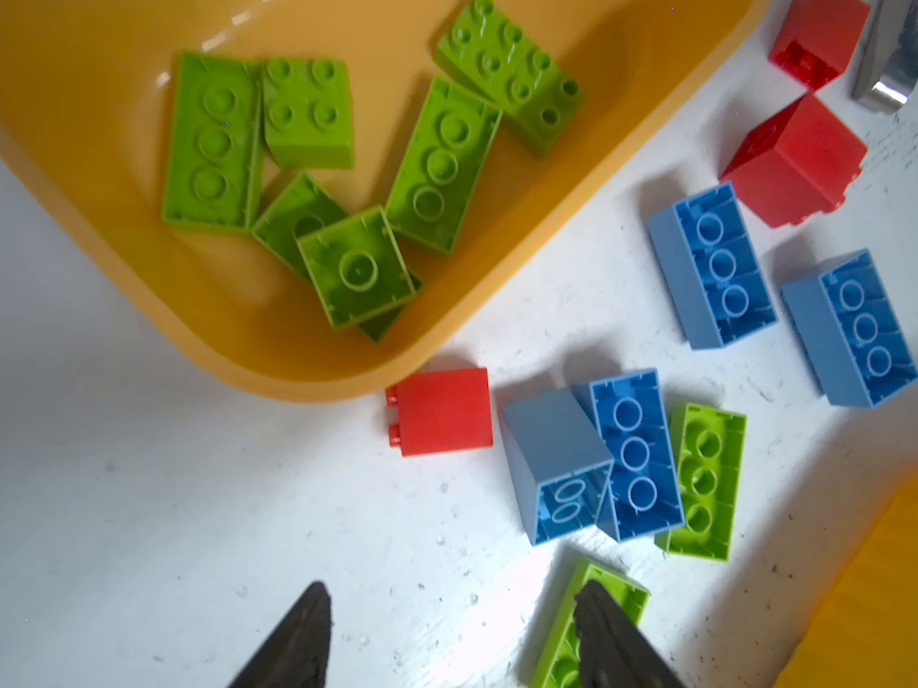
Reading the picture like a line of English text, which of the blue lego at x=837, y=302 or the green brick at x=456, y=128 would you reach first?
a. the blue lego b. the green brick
b.
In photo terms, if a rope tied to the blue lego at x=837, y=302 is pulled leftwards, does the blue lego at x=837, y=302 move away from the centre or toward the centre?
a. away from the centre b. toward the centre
b.
